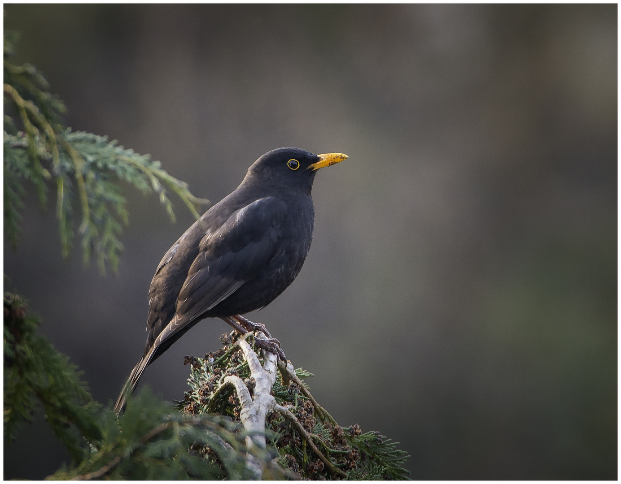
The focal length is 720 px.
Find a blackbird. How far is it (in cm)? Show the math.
Position in the image: (235, 253)
Edges: (114, 408), (326, 153)
Apparent size = sqrt((326 - 114)^2 + (408 - 153)^2) = 332 px
Physical size ≈ 24.0 cm
Depth = focal length * physical size / apparent size = 720 * 24.0 / 332 = 52.0 cm
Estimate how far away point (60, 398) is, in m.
0.274
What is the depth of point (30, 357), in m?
0.272
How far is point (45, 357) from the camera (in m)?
0.275
